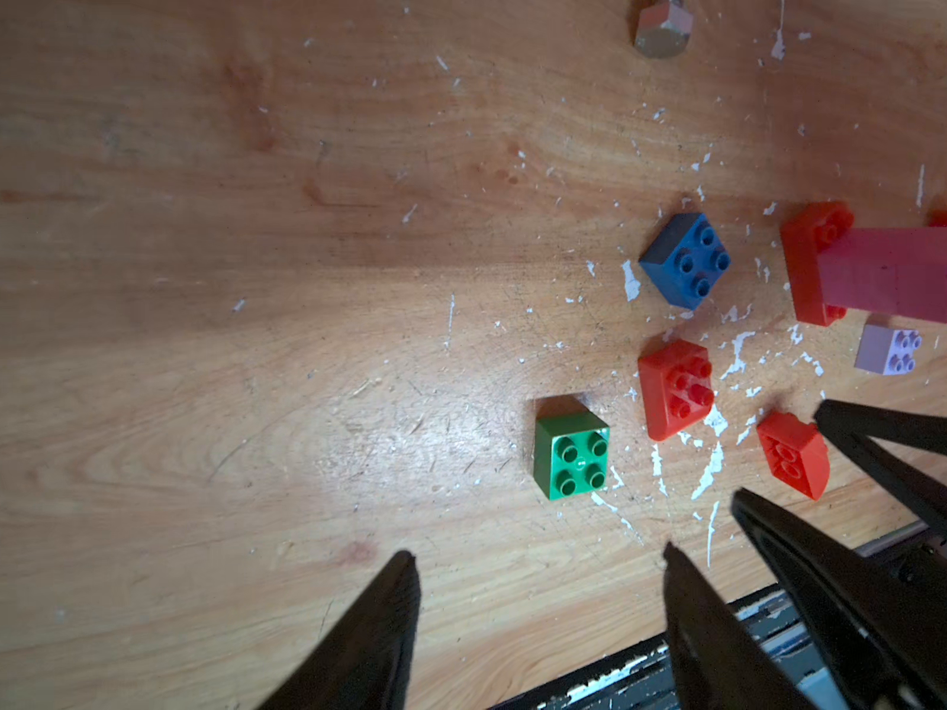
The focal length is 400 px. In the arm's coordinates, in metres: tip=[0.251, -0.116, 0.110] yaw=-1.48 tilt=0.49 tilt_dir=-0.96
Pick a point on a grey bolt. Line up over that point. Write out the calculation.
Grey bolt: at (659, 28)
Going straight down, the gripper lands at: (446, 418)
Offset right in the image ≈ 0.090 m
Offset up in the image ≈ 0.149 m
Image right, in the arm's axes = (cos(yaw), sin(yaw)) = (cos(-1.48), sin(-1.48)) = (0.091, -0.996)
Image up, in the arm's axes = (-sin(yaw), cos(yaw)) = (0.996, 0.091)
Move = offset right × image right + offset up × image up = 0.090 × (0.091, -0.996) + 0.149 × (0.996, 0.091) = (0.157, -0.076) m
New position = tip + move = (0.251, -0.116) + (0.157, -0.076) = (0.408, -0.192) m
Distance to move = √(0.157² + (-0.076)²) = 0.174 m
Lined up before the move (within 0.02 m)? 0.174 ≥ 0.02, so no
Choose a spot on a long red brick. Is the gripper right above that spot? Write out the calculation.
Long red brick: at (804, 264)
Going straight down, the gripper lands at: (446, 418)
Offset right in the image ≈ 0.214 m
Offset up in the image ≈ 0.058 m
Image right, in the arm's axes = (cos(yaw), sin(yaw)) = (cos(-1.48), sin(-1.48)) = (0.091, -0.996)
Image up, in the arm's axes = (-sin(yaw), cos(yaw)) = (0.996, 0.091)
Move = offset right × image right + offset up × image up = 0.214 × (0.091, -0.996) + 0.058 × (0.996, 0.091) = (0.077, -0.208) m
New position = tip + move = (0.251, -0.116) + (0.077, -0.208) = (0.328, -0.324) m
Distance to move = √(0.077² + (-0.208)²) = 0.222 m
Lined up (within 0.02 m)? 0.222 ≥ 0.02, so no
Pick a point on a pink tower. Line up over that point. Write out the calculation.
Pink tower: at (902, 276)
Going straight down, the gripper lands at: (446, 418)
Offset right in the image ≈ 0.215 m
Offset up in the image ≈ 0.055 m
Image right, in the arm's axes = (cos(yaw), sin(yaw)) = (cos(-1.48), sin(-1.48)) = (0.091, -0.996)
Image up, in the arm's axes = (-sin(yaw), cos(yaw)) = (0.996, 0.091)
Move = offset right × image right + offset up × image up = 0.215 × (0.091, -0.996) + 0.055 × (0.996, 0.091) = (0.074, -0.209) m
New position = tip + move = (0.251, -0.116) + (0.074, -0.209) = (0.325, -0.325) m
Distance to move = √(0.074² + (-0.209)²) = 0.222 m
Lined up before the move (within 0.02 m)? 0.222 ≥ 0.02, so no
